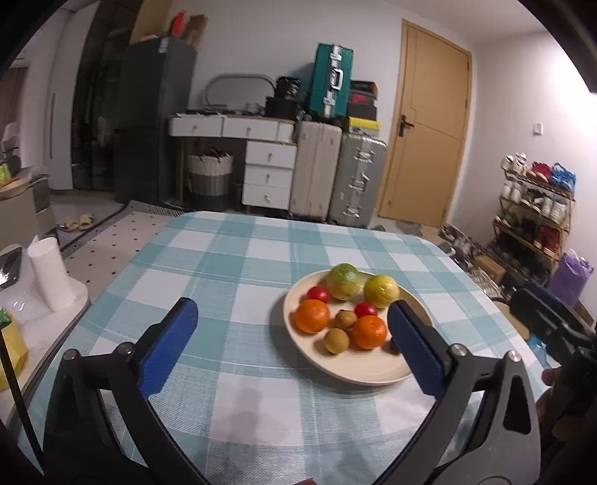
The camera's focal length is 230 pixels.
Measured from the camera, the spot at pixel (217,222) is 0.5 m away.
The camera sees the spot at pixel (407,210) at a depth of 2.2 m.
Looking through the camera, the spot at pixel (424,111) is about 1.8 m away.
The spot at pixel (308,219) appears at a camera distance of 1.7 m.
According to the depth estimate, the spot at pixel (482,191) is 1.7 m from the camera.
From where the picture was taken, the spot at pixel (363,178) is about 1.6 m away.
